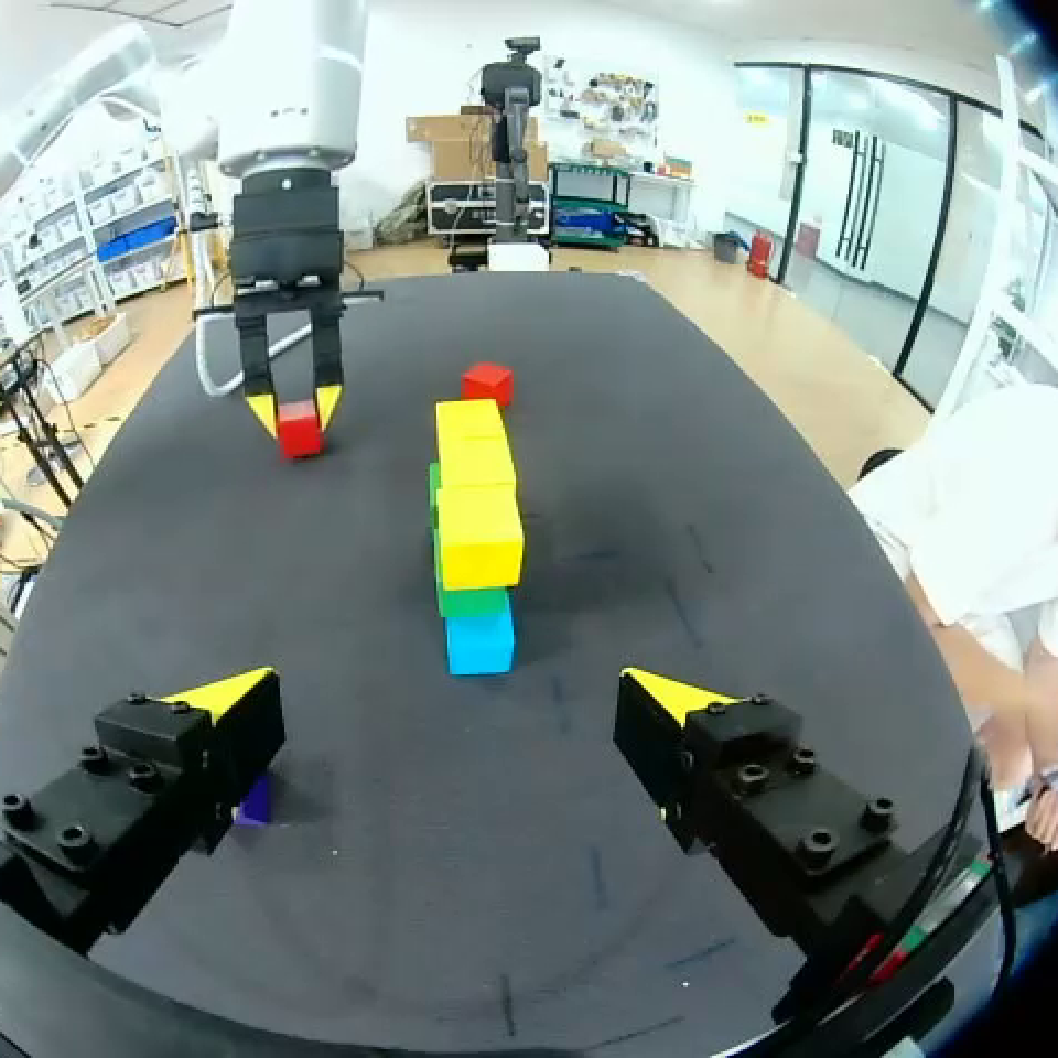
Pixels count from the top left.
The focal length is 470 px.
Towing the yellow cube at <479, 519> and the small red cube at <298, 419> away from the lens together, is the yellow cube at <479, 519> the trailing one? yes
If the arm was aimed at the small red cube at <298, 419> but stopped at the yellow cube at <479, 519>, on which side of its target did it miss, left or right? right
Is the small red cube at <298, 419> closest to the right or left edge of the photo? left
